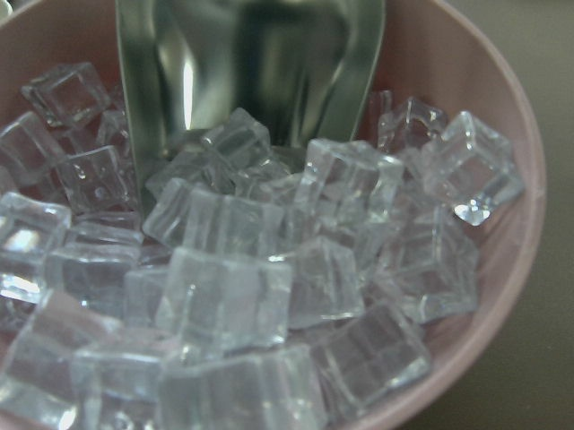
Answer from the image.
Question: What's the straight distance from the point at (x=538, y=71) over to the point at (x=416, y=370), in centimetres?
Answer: 25.6

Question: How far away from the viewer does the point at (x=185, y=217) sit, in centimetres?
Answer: 13.4

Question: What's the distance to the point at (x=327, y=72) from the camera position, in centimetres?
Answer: 19.3

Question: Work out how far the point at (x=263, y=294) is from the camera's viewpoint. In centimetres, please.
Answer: 10.6

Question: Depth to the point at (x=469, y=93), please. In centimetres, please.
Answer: 16.6

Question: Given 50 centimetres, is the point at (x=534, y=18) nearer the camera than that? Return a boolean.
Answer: True

